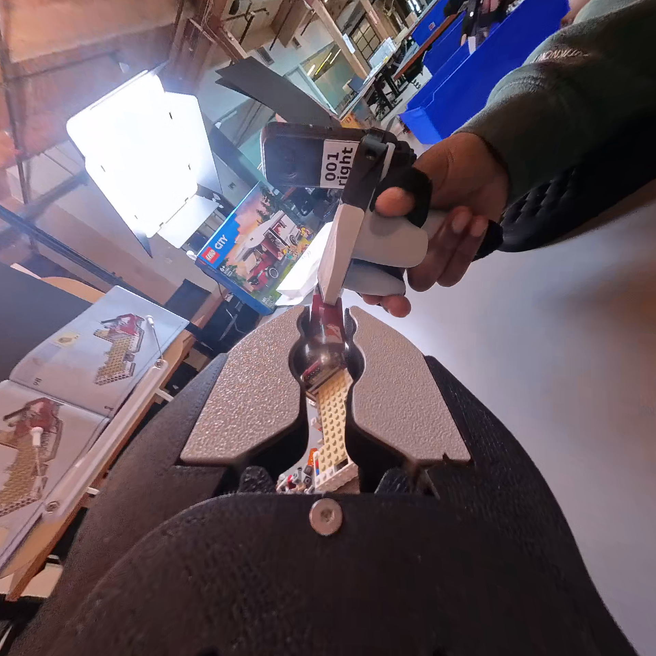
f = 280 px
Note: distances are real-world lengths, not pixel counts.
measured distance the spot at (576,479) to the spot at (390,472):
0.147m
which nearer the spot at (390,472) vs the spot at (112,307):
the spot at (390,472)
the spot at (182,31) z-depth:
4.014m
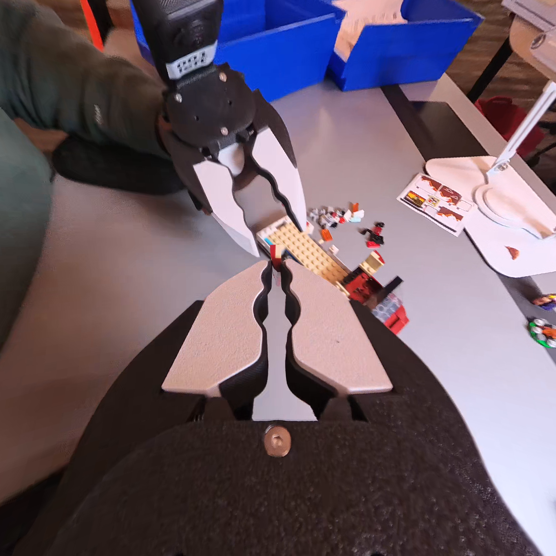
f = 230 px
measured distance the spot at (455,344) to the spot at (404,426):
0.263m
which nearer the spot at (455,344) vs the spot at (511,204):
the spot at (455,344)
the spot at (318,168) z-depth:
0.364m
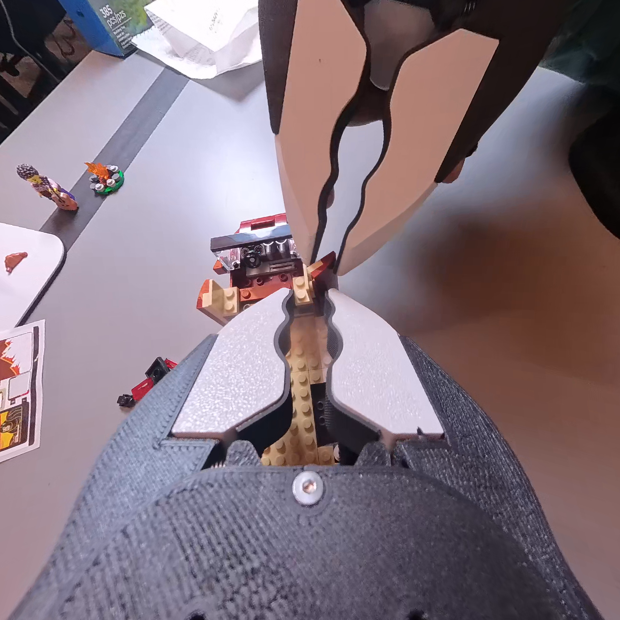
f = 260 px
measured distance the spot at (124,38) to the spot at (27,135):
0.174m
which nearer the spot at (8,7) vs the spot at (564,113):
the spot at (564,113)
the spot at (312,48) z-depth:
0.089m
